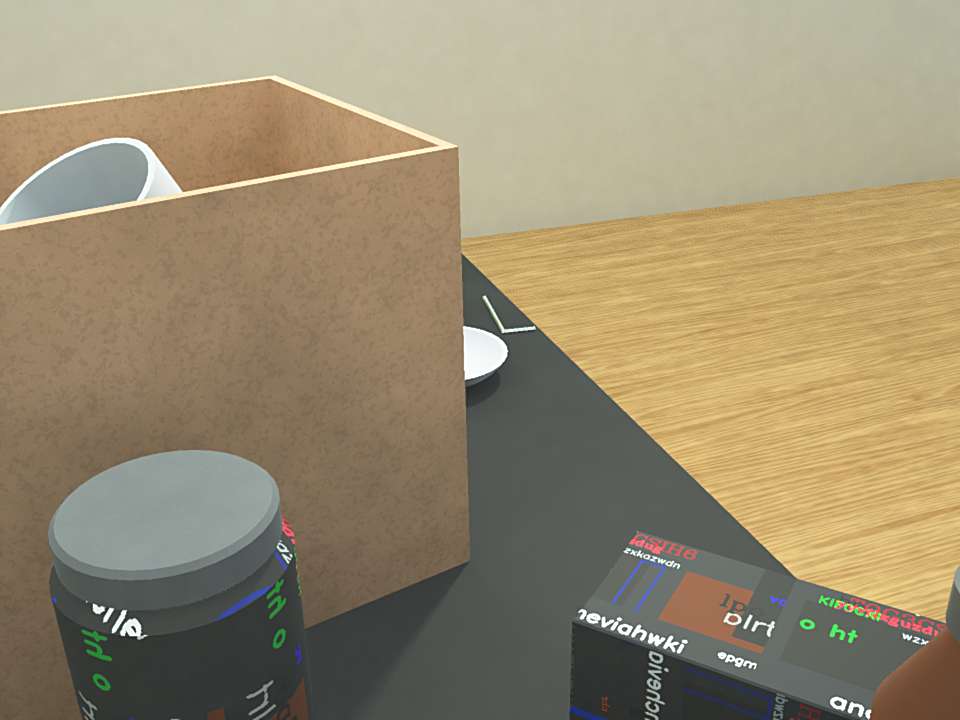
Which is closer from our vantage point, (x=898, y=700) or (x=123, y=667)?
(x=898, y=700)

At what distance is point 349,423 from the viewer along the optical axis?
0.469 m

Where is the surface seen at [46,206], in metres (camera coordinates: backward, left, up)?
(-0.452, 0.189, 0.067)

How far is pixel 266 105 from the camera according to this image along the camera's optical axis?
1.957 feet

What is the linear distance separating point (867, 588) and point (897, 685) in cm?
146.7

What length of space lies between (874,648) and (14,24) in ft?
8.852

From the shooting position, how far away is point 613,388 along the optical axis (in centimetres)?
226.7

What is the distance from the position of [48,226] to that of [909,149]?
3.615 m

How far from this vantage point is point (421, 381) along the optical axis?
48.3 cm

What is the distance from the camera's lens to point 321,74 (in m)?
2.829

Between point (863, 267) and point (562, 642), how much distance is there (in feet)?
8.654

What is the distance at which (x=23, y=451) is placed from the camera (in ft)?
1.281

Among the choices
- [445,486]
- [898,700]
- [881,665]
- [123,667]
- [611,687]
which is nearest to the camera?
[898,700]

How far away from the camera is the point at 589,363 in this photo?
2379 millimetres

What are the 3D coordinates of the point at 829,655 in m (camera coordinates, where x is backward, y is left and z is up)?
(-0.370, -0.125, -0.105)

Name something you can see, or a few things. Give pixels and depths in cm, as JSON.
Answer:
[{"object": "hex key", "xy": [500, 325], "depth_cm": 80.6}]

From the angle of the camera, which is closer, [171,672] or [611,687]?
[171,672]

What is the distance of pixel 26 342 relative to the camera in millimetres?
376
